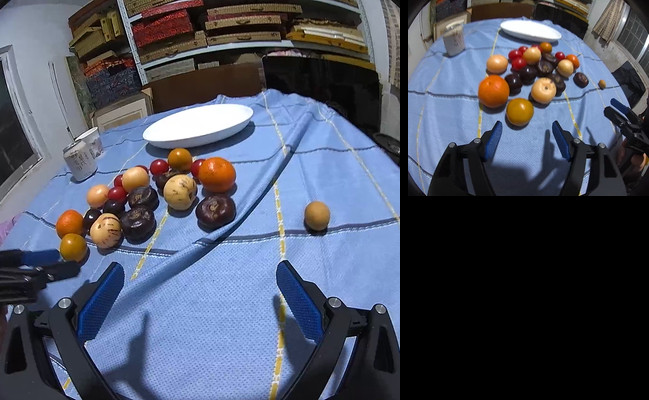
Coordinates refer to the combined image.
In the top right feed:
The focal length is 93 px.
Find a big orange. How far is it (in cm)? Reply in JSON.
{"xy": [493, 91], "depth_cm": 10.5}
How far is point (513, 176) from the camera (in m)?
0.088
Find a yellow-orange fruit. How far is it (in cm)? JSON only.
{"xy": [520, 111], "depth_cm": 10.4}
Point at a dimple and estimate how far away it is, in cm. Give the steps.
Location: (543, 90)
Edge pixels: (532, 85), (554, 96)
Size in the image = √((554 − 532)² + (96 − 85)²) = 25 px
Physical size ≈ 3.7 cm
Distance from the camera = focal length × physical size / size in the image = 93 × 3.7 / 25 = 13.8 cm
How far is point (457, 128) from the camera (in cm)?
10.4
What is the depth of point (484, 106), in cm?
13.3
